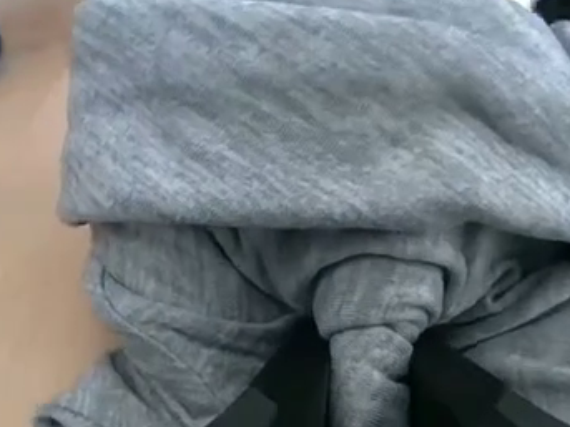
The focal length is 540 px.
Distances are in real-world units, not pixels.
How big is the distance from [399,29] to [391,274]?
0.04 m

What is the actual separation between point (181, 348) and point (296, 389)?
43 millimetres

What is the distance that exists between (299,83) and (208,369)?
0.06 metres

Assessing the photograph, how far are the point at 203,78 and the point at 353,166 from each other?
0.03 meters

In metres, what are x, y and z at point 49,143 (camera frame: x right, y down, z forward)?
(-0.069, -0.020, 0.161)

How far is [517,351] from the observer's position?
0.11 m

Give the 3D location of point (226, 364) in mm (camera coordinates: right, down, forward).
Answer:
(-12, 31, 109)

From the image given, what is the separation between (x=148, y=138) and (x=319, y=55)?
0.116ft

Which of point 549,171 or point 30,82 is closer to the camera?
point 549,171

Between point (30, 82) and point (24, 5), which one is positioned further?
point (24, 5)

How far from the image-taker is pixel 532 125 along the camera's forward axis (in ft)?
0.33

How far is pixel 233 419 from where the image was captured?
0.210 feet

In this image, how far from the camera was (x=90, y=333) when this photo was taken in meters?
0.12

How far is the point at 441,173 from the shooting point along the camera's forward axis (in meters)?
0.10

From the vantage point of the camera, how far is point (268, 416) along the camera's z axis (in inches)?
2.54

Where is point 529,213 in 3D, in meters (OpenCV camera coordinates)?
(0.045, 0.000, 0.097)

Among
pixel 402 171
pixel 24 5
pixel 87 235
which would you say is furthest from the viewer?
pixel 24 5

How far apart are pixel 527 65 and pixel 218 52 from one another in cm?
5.8

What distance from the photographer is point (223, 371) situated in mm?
108

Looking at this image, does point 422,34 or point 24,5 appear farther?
point 24,5

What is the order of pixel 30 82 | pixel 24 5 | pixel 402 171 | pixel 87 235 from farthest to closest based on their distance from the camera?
pixel 24 5 → pixel 30 82 → pixel 87 235 → pixel 402 171

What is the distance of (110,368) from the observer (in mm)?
112

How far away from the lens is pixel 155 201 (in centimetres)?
9.9
